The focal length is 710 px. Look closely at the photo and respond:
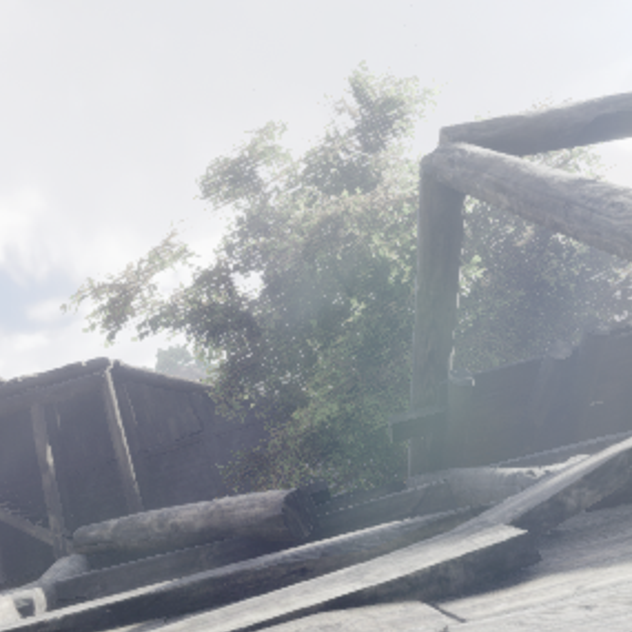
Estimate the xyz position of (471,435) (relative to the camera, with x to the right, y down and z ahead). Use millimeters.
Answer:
(1875, 1418, 10105)

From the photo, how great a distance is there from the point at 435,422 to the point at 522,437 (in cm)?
145

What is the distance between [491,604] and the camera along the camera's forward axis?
2.51m

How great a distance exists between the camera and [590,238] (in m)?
4.87

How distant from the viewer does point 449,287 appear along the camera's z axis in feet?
26.7

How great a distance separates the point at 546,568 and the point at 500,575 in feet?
0.67

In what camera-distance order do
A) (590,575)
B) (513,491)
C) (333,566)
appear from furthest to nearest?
(513,491)
(333,566)
(590,575)

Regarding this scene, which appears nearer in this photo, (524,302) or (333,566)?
(333,566)

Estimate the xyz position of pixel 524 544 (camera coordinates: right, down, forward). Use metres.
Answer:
(0.68, 0.75, 2.84)

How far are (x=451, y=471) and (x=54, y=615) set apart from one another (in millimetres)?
5940

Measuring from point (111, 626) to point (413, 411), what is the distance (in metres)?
6.00

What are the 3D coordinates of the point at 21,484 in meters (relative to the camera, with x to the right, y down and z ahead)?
(-9.67, 5.36, 23.18)

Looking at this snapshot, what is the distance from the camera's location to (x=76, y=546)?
34.4ft

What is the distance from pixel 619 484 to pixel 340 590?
1494mm

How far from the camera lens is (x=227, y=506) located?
7.95m

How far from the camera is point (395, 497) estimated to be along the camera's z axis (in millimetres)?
8049

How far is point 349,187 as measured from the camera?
1530 cm

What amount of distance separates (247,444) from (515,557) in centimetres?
2192

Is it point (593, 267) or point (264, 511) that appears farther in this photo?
point (593, 267)

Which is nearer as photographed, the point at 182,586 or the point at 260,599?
the point at 260,599

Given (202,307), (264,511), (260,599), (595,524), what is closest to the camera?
(260,599)

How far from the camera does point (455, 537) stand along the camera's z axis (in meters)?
3.08

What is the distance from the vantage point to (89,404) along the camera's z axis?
79.2ft
